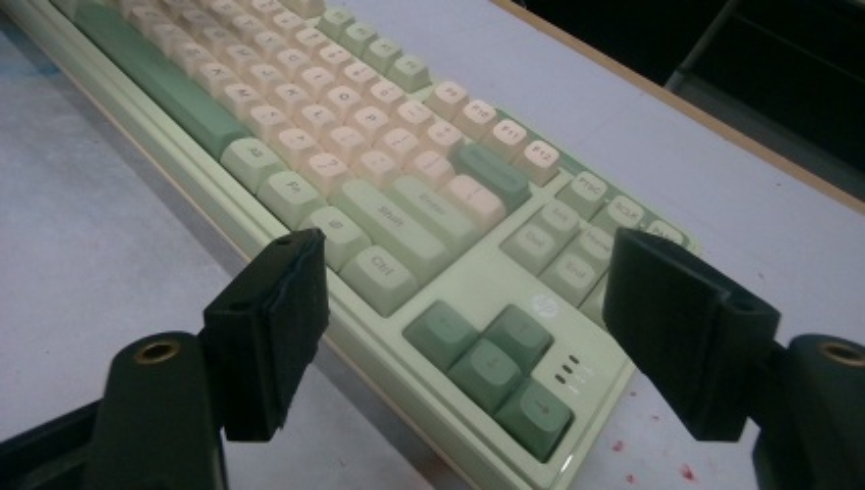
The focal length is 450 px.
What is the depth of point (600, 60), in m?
0.462
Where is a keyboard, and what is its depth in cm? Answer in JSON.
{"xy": [300, 123], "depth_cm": 19.5}
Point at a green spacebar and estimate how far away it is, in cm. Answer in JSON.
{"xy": [182, 96], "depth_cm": 18.4}
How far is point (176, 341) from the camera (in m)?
0.068
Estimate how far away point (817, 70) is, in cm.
123.9
